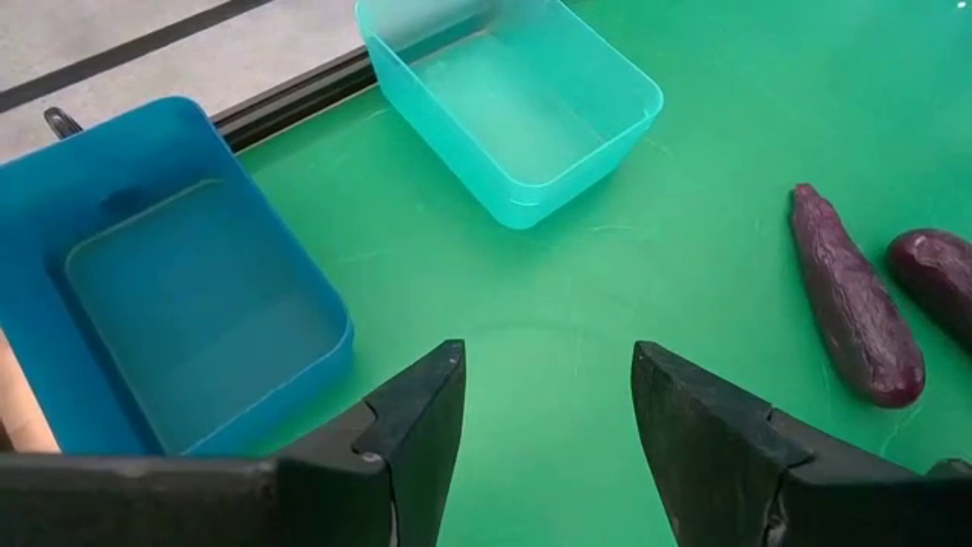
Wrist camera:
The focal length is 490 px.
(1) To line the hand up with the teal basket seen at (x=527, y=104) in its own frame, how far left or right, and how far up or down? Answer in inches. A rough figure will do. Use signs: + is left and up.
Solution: [-1, +2]
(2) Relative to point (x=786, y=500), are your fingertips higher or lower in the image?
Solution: higher
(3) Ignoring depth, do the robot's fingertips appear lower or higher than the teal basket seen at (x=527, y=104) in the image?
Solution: lower
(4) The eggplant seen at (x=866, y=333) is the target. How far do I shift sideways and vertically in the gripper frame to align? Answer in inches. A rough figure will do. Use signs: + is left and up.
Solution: [-9, -3]
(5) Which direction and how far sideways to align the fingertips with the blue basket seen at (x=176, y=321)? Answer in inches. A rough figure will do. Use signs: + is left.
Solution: +8
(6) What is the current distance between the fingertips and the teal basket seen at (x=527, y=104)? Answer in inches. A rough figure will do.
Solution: 12
